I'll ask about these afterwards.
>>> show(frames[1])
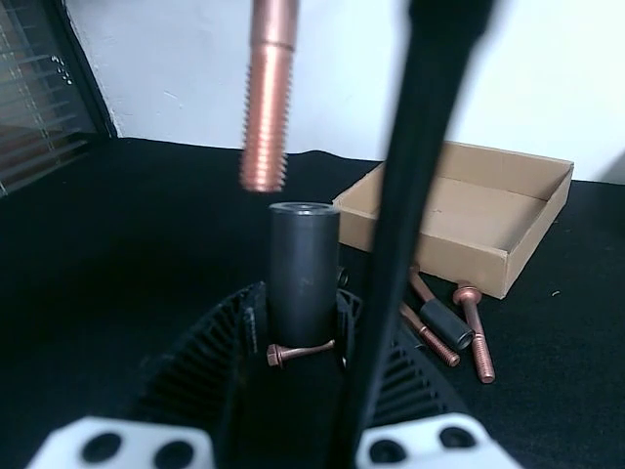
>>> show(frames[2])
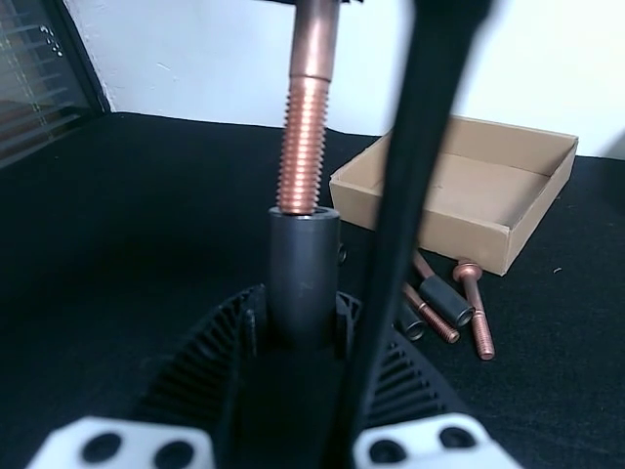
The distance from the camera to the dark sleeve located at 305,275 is 4.6 inches.
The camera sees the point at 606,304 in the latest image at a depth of 10.6 inches.
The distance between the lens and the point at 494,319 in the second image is 10.7 inches.
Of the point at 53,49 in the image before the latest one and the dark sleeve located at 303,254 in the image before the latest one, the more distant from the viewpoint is the point at 53,49 in the image before the latest one.
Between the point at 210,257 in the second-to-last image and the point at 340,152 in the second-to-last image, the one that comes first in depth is the point at 210,257 in the second-to-last image.
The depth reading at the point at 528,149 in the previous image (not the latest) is 16.8 inches.
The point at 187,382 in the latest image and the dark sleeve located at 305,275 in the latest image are 1.6 inches apart.
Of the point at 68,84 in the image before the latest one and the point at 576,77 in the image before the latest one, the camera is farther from the point at 68,84 in the image before the latest one.
